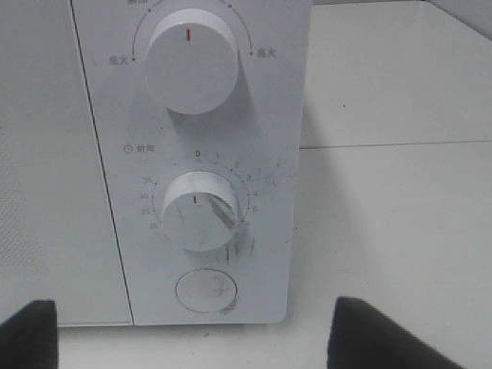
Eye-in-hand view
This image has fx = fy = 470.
Input: Tell me the along-axis distance from the gripper's tips to the timer dial at 199,210. Round it. Reply in plain English.
Output: Looking down the gripper's axis, the fingertips are behind the timer dial at 199,210 by 4 in.
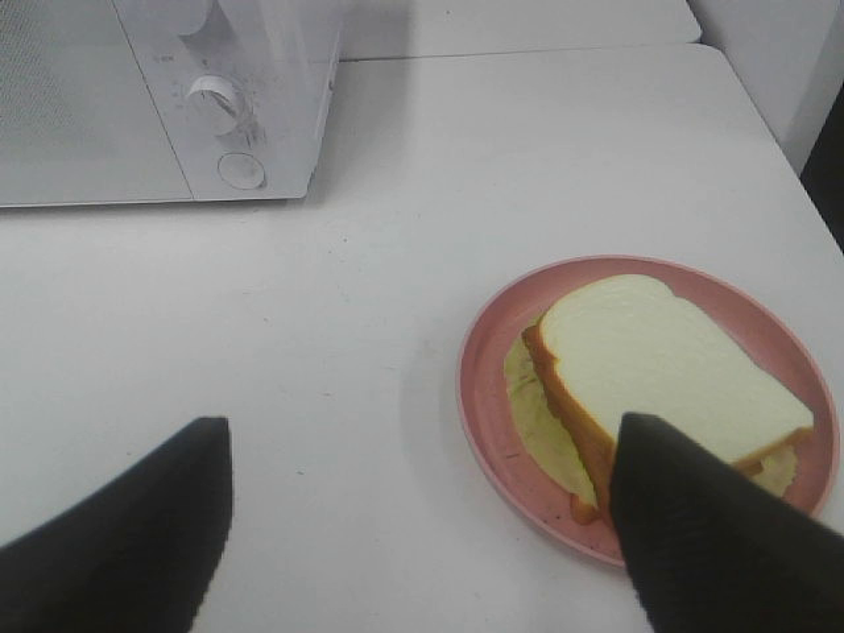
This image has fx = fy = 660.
Input: Tell me the along-axis distance from the gripper's tips to the pink plate at 483,397. Round it. Reply in plain English.
Output: Looking down the gripper's axis, the fingertips are behind the pink plate at 483,397 by 10 in.
